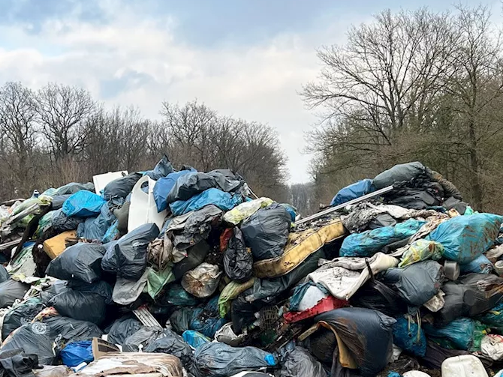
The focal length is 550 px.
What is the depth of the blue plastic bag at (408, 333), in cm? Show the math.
Opposite edges: (415, 310), (415, 356)
Actual span ≈ 37.0 cm
Apparent span = 356 - 310 = 46 px
Distance from the camera = focal length * actual span / apparent span = 550 * 37.0 / 46 = 442.4 cm
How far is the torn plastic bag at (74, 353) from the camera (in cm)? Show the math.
Opposite edges: (59, 354), (93, 354)
Actual span ≈ 29.1 cm
Apparent span = 93 - 59 = 34 px
Distance from the camera = focal length * actual span / apparent span = 550 * 29.1 / 34 = 470.7 cm
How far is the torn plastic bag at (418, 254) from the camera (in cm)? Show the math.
Opposite edges: (401, 255), (443, 247)
Actual span ≈ 36.2 cm
Apparent span = sqrt((443 - 401)^2 + (255 - 247)^2) = 43 px
Distance from the camera = focal length * actual span / apparent span = 550 * 36.2 / 43 = 463.0 cm
